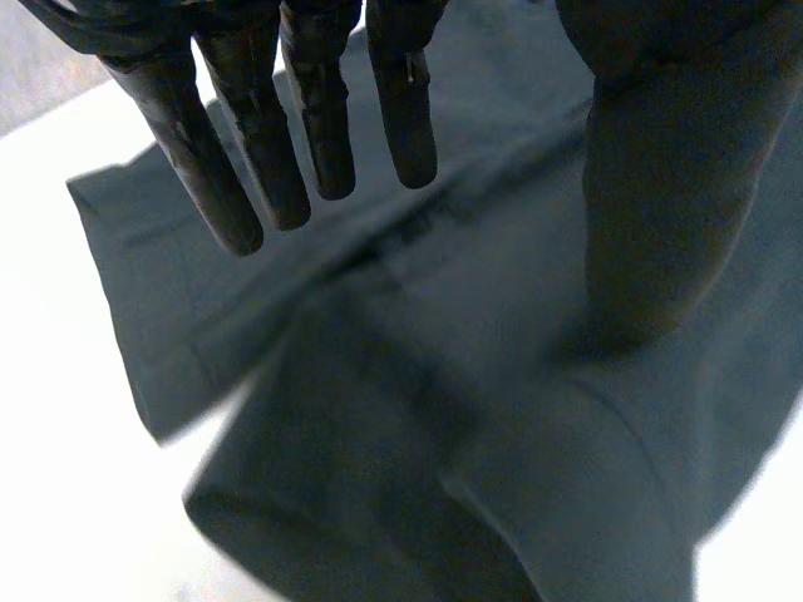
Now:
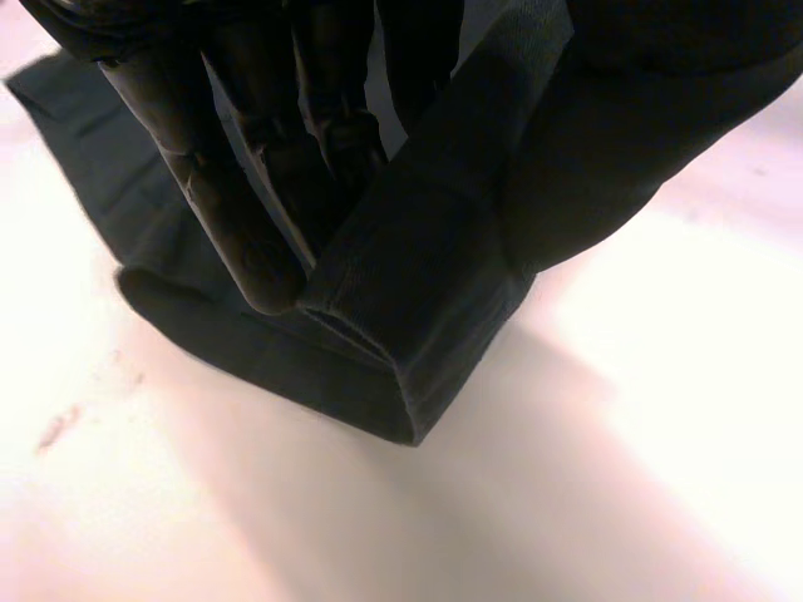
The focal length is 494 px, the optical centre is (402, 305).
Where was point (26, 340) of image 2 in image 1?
[28, 455]
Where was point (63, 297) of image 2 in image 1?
[84, 409]
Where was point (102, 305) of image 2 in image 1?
[126, 427]
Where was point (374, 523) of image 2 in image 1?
out of view
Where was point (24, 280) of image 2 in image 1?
[45, 380]
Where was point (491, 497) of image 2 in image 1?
out of view
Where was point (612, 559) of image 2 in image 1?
out of view
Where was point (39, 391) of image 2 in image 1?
[24, 526]
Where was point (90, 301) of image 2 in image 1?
[114, 420]
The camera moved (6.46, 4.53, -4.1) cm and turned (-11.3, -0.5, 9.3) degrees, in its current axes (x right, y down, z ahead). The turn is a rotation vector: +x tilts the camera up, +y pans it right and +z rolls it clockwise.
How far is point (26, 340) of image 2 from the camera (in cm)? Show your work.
Same point in image 1: (28, 455)
Lens distortion: small
With the camera's turn undone = (28, 455) rotated by (11.3, 0.5, -9.3) degrees = (73, 407)
Disparity in y = 407 - 340 = 67 px
Pixels from centre = 407 - 305 = 102 px
Depth = (focal length × move down - pixels from centre × move ahead) / disparity = (494 × 4.53 - 102 × (-4.1)) / 67 = (2237.82 - (-418.2)) / 67 = 2656.02 / 67 = 39.6 cm
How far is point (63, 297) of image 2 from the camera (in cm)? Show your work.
Same point in image 1: (84, 409)
Lens distortion: small
With the camera's turn undone = (84, 409) rotated by (11.3, 0.5, -9.3) degrees = (112, 358)
Disparity in y = 358 - 297 = 61 px
Pixels from centre = 358 - 305 = 53 px
Depth = (focal length × move down - pixels from centre × move ahead) / disparity = (494 × 4.53 - 53 × (-4.1)) / 61 = (2237.82 - (-217.3)) / 61 = 2455.12 / 61 = 40.2 cm
